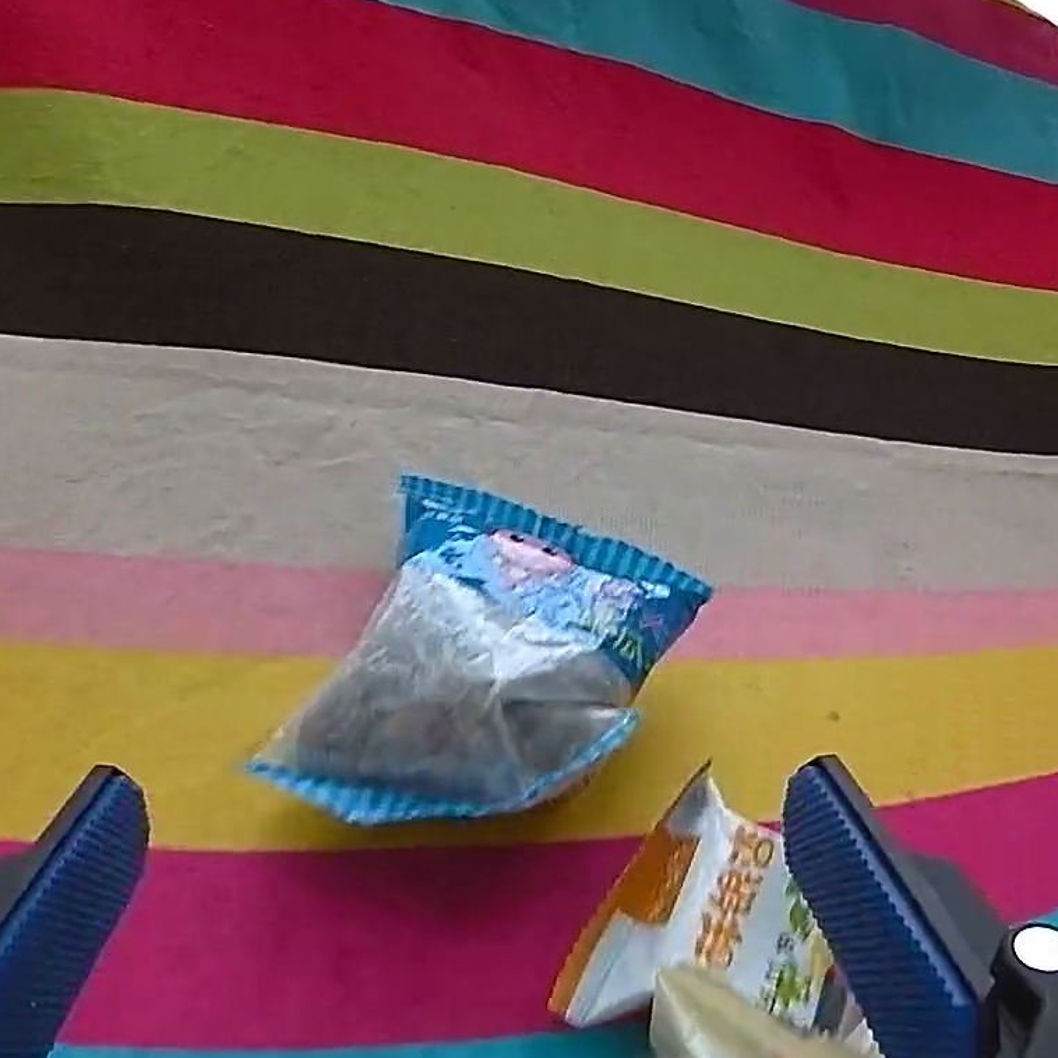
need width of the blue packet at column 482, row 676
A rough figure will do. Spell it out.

Five centimetres.

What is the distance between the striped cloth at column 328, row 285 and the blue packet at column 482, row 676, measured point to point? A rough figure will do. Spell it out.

Fourteen centimetres.

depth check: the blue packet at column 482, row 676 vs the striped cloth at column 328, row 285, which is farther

The striped cloth.

